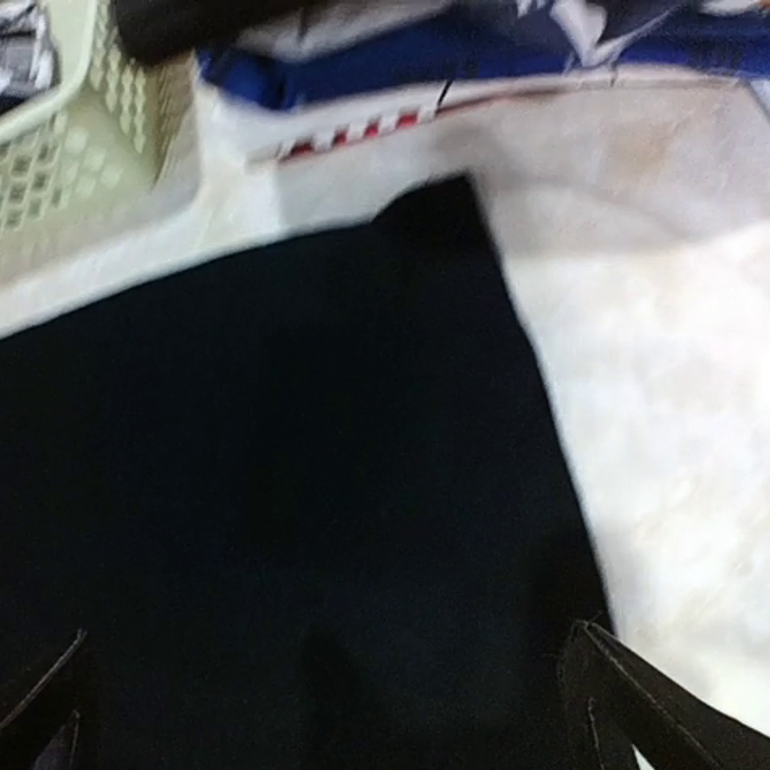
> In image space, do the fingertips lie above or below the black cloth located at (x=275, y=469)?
below
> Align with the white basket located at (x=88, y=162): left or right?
left
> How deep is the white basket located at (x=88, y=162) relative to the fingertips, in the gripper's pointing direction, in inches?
about 7.0in
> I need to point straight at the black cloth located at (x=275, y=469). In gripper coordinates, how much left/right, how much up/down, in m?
0.019m to the left, 0.025m down
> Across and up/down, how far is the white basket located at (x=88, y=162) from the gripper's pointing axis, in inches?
4.2in to the left, 3.4in up
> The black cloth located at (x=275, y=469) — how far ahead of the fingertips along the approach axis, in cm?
about 10.8cm
